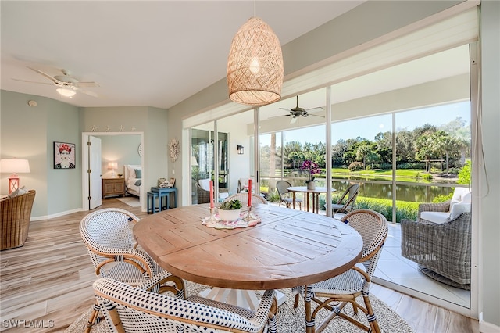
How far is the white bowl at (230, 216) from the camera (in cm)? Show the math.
Edges: (218, 214), (240, 214)
True span: about 16.9 cm
Span in pixels = 240 - 218 = 22 px
Focal length: about 220 px
Distance from the camera = focal length * true span / span in pixels = 220 * 16.9 / 22 = 169.0 cm
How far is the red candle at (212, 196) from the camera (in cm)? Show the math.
Edges: (211, 180), (212, 208)
True span: about 22.8 cm
Span in pixels = sqrt((212 - 211)^2 + (208 - 180)^2) = 28 px
Distance from the camera = focal length * true span / span in pixels = 220 * 22.8 / 28 = 179.1 cm
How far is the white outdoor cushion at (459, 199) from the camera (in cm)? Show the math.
Edges: (469, 188), (450, 211)
True span: about 37.6 cm
Span in pixels = sqrt((469 - 450)^2 + (211 - 188)^2) = 30 px
Distance from the camera = focal length * true span / span in pixels = 220 * 37.6 / 30 = 275.7 cm
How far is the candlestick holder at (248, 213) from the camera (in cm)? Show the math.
Edges: (248, 205), (254, 220)
True span: about 13.3 cm
Span in pixels = sqrt((254 - 248)^2 + (220 - 205)^2) = 16 px
Distance from the camera = focal length * true span / span in pixels = 220 * 13.3 / 16 = 182.9 cm
